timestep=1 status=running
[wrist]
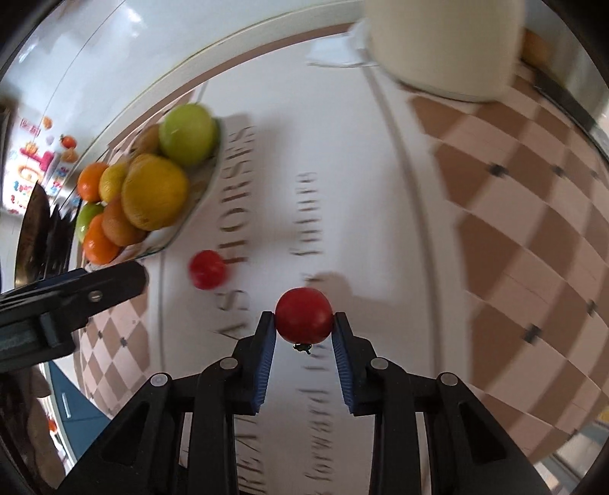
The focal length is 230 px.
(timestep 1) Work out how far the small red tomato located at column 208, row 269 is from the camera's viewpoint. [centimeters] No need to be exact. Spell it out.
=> fifteen centimetres
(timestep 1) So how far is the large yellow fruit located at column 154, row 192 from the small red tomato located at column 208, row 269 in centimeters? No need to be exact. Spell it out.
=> seven centimetres
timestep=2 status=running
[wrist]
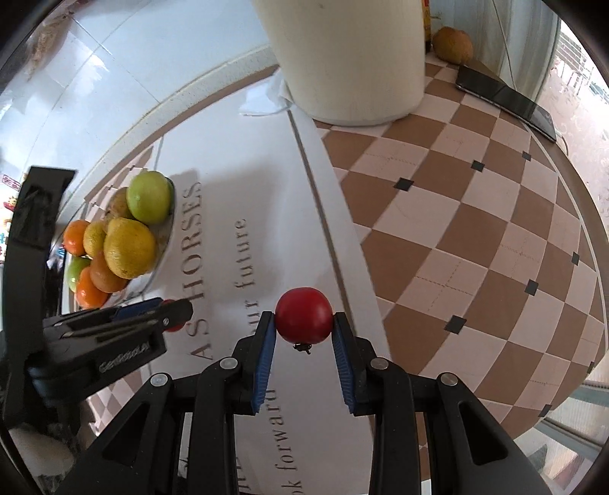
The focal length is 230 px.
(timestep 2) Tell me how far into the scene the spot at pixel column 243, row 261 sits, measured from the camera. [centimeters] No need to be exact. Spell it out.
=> twenty centimetres
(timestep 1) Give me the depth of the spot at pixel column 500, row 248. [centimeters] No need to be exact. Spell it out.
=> eleven centimetres
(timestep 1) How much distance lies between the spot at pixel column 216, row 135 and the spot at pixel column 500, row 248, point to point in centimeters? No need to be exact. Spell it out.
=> twenty-three centimetres
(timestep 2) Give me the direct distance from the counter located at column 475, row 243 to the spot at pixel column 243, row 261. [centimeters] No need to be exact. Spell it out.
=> nineteen centimetres
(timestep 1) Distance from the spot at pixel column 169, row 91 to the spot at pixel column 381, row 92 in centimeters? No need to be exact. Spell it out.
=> thirty-eight centimetres
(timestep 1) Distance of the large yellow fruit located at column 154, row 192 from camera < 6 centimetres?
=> no
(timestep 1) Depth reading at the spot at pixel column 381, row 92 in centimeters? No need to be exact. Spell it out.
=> sixteen centimetres
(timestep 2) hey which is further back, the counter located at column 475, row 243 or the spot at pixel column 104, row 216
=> the spot at pixel column 104, row 216
